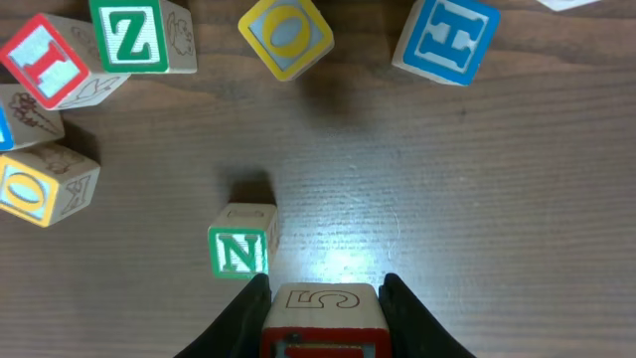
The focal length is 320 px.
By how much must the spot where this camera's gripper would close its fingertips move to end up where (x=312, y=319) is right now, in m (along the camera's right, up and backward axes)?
(-0.001, 0.001, 0.020)

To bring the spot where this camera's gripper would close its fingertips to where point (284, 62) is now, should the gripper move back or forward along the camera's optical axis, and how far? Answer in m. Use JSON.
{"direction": "forward", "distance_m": 0.039}

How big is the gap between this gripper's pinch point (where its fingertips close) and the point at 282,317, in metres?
0.021

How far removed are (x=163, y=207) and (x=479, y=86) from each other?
0.187 m

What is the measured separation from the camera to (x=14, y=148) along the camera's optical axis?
152mm

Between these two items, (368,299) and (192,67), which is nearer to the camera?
(368,299)

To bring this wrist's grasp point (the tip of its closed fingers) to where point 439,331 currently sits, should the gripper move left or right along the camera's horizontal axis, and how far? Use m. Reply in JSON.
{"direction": "right", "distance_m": 0.024}

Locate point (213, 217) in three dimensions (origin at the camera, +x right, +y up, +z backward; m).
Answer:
(-0.064, -0.022, -0.192)

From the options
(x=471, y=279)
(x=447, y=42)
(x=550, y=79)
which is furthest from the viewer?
(x=471, y=279)

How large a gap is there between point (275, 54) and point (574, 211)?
0.181 metres

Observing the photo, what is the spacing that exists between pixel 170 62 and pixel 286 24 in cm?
5.3

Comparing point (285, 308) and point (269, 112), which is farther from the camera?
point (269, 112)

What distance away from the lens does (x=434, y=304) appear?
0.667ft

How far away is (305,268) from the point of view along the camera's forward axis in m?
0.199

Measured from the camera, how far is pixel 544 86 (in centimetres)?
15.9

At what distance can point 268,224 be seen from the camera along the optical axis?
16.6 cm

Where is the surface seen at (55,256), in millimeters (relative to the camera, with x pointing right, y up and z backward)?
(-171, -49, -206)

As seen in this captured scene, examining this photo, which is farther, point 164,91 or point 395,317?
point 164,91

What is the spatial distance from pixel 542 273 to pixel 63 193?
0.888 feet

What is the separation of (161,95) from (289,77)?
0.079 metres

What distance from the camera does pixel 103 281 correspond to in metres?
0.211

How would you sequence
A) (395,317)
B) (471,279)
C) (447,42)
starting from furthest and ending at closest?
(471,279) → (447,42) → (395,317)

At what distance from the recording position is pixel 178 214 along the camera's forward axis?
19.2 centimetres

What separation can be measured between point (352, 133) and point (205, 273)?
0.419 ft

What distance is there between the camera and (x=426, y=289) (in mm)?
200

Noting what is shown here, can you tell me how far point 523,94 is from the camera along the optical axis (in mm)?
161

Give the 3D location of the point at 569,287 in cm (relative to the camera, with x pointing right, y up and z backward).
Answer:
(15.2, -6.6, -19.4)
